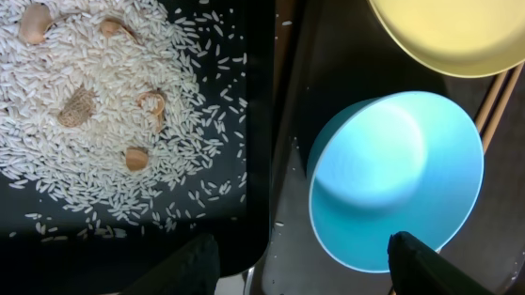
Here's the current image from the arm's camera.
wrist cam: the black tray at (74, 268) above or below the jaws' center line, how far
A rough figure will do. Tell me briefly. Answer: You need 70 mm down.
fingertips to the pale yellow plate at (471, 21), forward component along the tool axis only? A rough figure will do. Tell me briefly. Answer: 164 mm ahead.
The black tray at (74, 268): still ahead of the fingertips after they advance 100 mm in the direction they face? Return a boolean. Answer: False
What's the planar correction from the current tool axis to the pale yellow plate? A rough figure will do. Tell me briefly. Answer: Shift it 123 mm to the right and 54 mm up.
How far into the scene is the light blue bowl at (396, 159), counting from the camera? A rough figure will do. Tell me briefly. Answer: Depth: 233 mm.
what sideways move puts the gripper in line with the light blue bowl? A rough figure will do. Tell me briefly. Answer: About 73 mm to the right, I think.
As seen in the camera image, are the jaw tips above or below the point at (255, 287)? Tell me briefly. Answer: In the camera image, the jaw tips are above the point at (255, 287).
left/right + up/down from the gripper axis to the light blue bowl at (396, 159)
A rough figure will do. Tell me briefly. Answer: It's 73 mm to the right and 43 mm down.
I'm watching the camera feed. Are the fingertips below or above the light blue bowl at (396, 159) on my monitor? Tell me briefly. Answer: The fingertips appear below the light blue bowl at (396, 159) in the frame.
